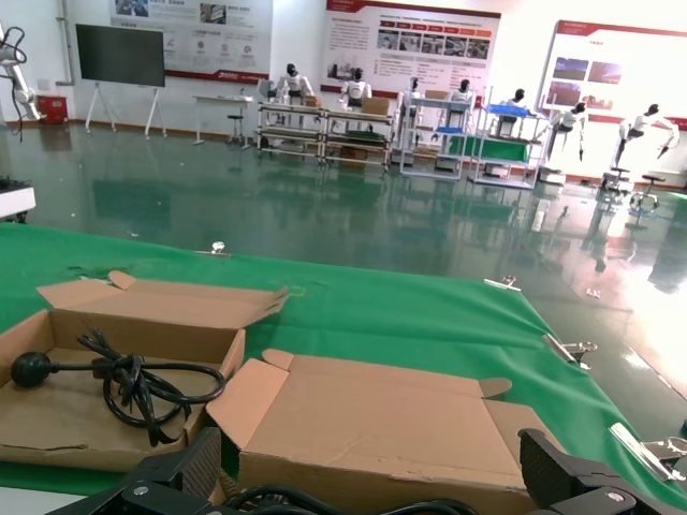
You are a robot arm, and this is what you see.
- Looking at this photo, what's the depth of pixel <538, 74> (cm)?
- 631.8 centimetres.
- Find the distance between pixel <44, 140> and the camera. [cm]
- 574.3 centimetres.
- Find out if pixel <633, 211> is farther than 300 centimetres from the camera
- Yes.
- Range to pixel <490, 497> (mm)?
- 324 millimetres.
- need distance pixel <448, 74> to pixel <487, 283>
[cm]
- 656.4 centimetres.
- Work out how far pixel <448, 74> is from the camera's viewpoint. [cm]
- 656.9 centimetres.
